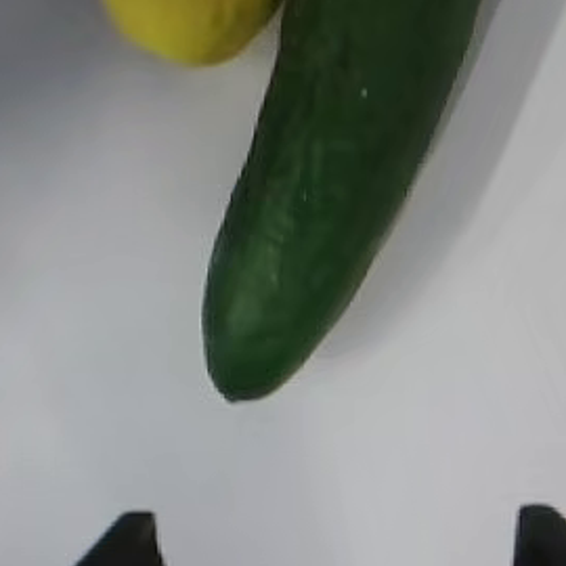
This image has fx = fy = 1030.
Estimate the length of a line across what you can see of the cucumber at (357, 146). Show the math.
Actual size ≈ 3.8 cm
Opposite edges: (258, 119), (420, 163)
Size in pixels = √((420 − 258)² + (163 − 119)²) = 168 px
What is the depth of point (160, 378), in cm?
29.8
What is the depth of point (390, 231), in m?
0.267
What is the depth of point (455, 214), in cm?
26.1
